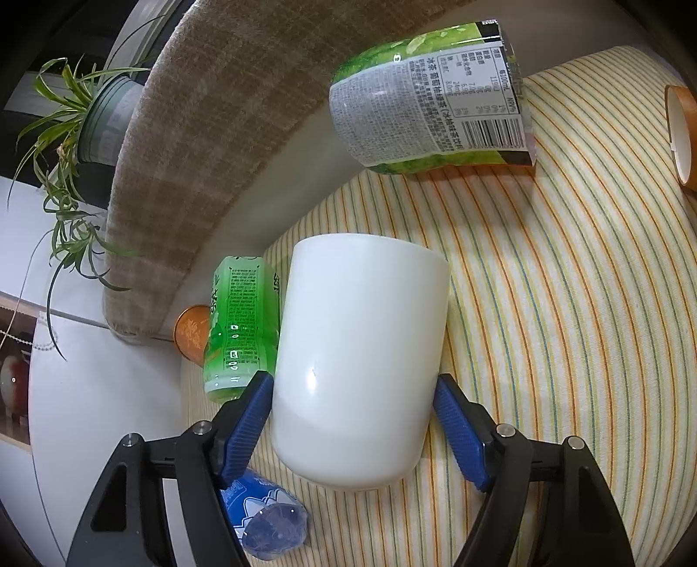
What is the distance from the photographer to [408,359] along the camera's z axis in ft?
0.286

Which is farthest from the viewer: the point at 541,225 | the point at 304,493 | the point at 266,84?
the point at 304,493

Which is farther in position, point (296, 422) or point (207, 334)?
point (207, 334)

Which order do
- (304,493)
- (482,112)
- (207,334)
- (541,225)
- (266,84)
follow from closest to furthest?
(482,112) < (541,225) < (266,84) < (304,493) < (207,334)

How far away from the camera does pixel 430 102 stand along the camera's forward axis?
0.274ft

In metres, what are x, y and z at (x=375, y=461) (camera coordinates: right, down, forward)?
(0.009, 0.055, 0.081)

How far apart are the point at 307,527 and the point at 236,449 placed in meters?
0.162

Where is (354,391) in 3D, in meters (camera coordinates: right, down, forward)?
(0.001, 0.028, 0.083)

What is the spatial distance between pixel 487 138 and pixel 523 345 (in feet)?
0.296

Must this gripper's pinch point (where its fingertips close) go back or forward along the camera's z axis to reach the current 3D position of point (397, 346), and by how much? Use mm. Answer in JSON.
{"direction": "back", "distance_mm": 44}

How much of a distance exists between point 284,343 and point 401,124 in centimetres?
10.7

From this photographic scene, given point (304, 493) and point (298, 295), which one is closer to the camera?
point (298, 295)

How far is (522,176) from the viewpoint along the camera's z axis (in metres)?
0.111

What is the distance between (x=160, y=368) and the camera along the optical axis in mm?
485

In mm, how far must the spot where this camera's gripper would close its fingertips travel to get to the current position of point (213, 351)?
112

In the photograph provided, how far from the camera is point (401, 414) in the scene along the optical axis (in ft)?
0.282

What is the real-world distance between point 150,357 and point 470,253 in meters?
0.637

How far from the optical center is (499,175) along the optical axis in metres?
0.121

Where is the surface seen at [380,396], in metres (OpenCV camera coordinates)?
(0.010, 0.031, 0.083)

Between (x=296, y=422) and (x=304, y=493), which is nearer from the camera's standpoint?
(x=296, y=422)

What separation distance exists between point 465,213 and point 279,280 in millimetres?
176

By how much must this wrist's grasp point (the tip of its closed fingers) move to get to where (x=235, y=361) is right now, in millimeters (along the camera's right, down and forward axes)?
(-80, 4, 40)

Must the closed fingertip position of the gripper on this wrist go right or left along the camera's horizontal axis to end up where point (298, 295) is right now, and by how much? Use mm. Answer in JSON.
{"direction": "left", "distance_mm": 20}

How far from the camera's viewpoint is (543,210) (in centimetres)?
10.2

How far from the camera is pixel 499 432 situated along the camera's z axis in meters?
0.067

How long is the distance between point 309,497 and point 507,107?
0.257 meters

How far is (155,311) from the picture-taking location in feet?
1.262
